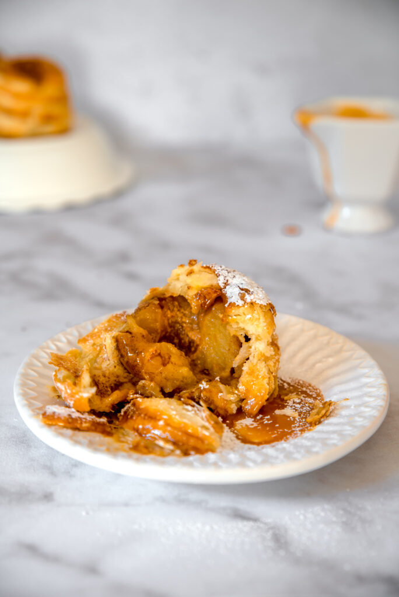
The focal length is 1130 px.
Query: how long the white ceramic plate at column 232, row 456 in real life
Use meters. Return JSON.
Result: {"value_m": 0.176}
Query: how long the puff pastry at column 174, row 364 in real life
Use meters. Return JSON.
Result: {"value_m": 0.133}
